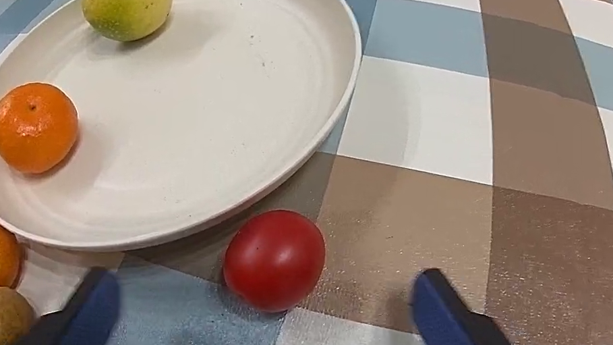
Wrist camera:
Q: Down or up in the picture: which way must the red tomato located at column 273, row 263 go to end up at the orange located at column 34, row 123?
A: up
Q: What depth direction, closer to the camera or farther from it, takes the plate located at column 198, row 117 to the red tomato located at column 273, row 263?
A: closer
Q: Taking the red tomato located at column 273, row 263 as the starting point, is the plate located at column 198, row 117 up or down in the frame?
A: up
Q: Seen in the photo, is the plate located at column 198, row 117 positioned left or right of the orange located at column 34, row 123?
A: right
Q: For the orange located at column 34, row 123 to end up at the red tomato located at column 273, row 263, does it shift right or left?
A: right
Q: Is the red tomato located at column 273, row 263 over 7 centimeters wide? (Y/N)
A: N
